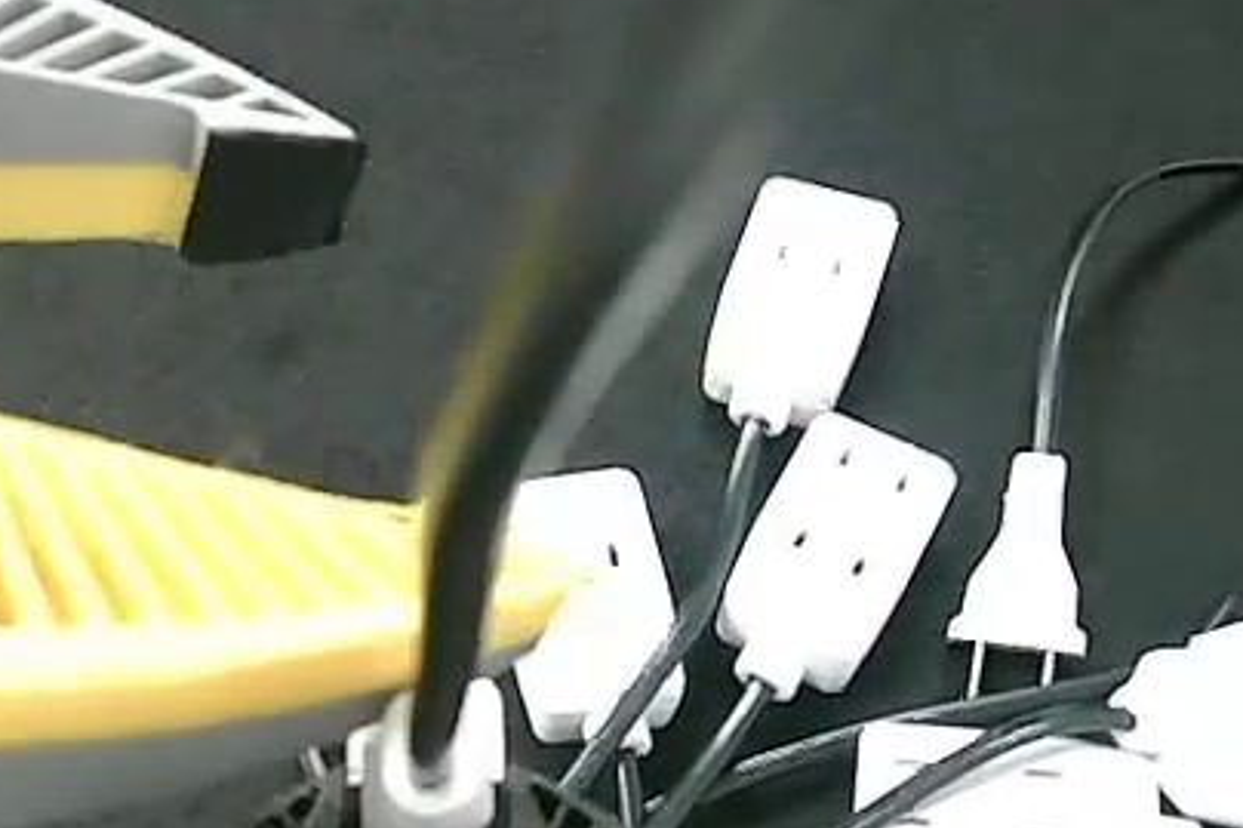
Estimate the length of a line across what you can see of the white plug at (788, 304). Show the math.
Real size ≈ 3.1 cm
Edge pixels: (724, 283), (867, 330)
Size in pixels = √((867 − 724)² + (330 − 283)²) = 151 px
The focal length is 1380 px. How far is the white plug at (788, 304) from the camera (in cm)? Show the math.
Depth = focal length × real size / size in pixels = 1380 × 3.1 / 151 = 28.3 cm
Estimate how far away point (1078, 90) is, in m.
0.31
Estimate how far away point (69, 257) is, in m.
0.29
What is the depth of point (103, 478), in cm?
9.2
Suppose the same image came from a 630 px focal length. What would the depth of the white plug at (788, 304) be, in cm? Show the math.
Depth = focal length × real size / size in pixels = 630 × 3.1 / 151 = 12.9 cm
